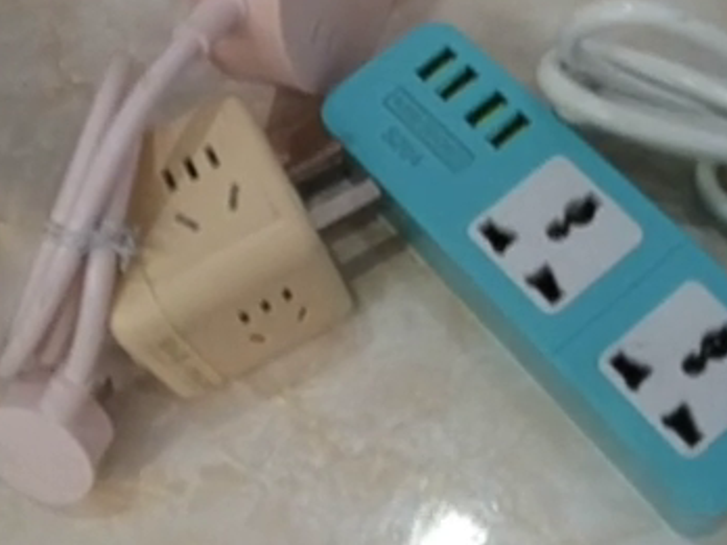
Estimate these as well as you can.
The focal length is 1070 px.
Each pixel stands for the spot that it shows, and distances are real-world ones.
The vector from the point at x=542, y=307 to the point at x=349, y=470 has a length of 71 mm.
Along the camera's viewing axis, the point at x=28, y=343 is 262 mm out.
Relative to the camera, the point at x=314, y=320 sits at a depth of 293 mm.
The distance from the camera to the point at x=477, y=366 is 296 mm.
